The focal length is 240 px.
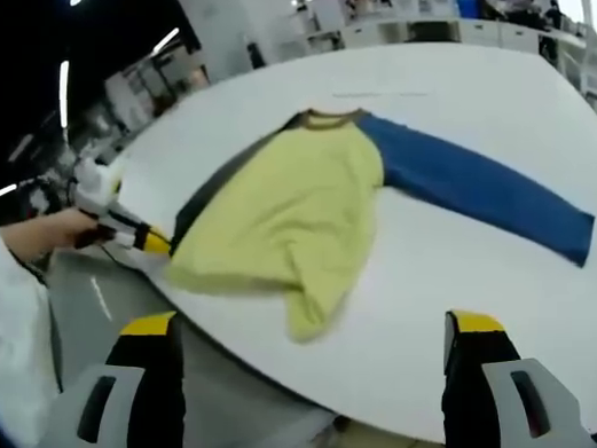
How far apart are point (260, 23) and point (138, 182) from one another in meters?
2.600

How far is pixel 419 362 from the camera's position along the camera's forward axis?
0.528 ft

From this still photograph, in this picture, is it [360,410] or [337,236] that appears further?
[337,236]

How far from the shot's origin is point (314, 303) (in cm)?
21.8

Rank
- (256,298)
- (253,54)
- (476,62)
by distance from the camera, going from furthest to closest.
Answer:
(253,54) > (476,62) > (256,298)

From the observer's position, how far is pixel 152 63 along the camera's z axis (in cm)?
410.5

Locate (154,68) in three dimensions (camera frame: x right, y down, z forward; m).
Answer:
(-3.582, -3.675, 4.216)

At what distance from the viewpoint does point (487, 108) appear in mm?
325

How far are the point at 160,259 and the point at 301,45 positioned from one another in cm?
288.9

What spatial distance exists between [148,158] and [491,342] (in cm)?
113.1

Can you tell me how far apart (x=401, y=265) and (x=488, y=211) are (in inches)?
4.87

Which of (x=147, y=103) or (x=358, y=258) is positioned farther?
(x=147, y=103)

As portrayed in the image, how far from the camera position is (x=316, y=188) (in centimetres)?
34.2

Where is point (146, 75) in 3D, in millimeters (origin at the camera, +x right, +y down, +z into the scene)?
(-3735, -3469, 4162)

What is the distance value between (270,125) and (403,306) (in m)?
0.512

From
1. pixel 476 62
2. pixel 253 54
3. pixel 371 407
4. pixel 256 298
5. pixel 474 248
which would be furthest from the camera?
pixel 253 54

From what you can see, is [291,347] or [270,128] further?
[270,128]

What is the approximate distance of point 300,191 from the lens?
348 millimetres

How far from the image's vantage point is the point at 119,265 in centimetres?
42.9

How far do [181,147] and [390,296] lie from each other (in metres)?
0.803

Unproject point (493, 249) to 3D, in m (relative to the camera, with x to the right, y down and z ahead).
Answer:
(0.198, 0.030, 0.190)

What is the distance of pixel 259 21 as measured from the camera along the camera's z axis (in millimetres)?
2087

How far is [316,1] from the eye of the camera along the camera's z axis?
166.1cm
